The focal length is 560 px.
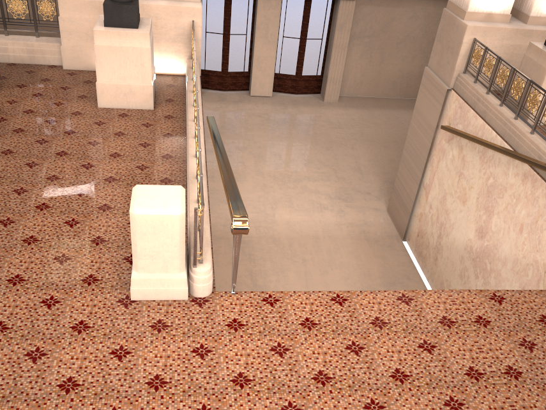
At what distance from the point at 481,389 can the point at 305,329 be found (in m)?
1.32

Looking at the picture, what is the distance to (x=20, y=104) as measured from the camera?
282 inches

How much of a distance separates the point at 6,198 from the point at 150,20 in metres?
3.23

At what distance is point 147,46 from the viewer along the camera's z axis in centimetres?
702

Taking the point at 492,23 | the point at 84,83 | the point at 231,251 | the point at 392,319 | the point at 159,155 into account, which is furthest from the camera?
the point at 231,251

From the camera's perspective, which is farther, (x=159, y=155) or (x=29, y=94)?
(x=29, y=94)

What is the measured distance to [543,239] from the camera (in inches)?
265

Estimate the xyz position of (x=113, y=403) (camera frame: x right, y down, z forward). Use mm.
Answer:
(-1018, 1270, 3478)

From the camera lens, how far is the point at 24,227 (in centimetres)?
498

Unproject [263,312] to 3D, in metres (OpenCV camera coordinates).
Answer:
(-0.07, 0.84, 4.35)

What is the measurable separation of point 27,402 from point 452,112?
772cm

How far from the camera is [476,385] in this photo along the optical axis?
3925mm

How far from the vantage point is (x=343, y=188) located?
12.3 metres

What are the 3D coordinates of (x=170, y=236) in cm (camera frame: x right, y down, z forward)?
(-74, 23, 407)

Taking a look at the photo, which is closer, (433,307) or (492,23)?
(433,307)

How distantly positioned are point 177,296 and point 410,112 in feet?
43.6

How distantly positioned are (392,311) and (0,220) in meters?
3.54

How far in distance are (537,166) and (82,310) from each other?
5225 mm

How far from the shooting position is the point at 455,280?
28.9 feet

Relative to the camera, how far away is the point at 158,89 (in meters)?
8.01

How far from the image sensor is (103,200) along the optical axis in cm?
548

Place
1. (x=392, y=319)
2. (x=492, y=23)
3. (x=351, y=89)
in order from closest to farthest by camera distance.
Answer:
1. (x=392, y=319)
2. (x=492, y=23)
3. (x=351, y=89)

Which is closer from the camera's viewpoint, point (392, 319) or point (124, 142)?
point (392, 319)
